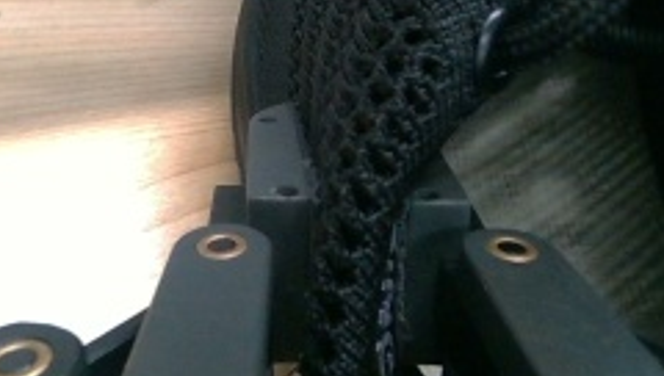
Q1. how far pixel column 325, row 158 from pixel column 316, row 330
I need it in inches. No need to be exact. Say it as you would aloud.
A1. one inch

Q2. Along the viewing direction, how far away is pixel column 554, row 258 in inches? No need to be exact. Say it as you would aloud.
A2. three inches

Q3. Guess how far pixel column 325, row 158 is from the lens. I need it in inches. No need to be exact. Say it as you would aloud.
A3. three inches

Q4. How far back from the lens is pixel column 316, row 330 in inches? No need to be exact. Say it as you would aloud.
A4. three inches

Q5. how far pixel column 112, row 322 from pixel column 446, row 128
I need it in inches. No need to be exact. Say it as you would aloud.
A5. three inches

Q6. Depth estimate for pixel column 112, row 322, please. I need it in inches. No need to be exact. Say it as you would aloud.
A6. five inches

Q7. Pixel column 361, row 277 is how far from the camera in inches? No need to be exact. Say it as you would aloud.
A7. three inches

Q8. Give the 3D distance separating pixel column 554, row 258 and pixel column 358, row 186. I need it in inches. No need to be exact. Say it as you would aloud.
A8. one inch

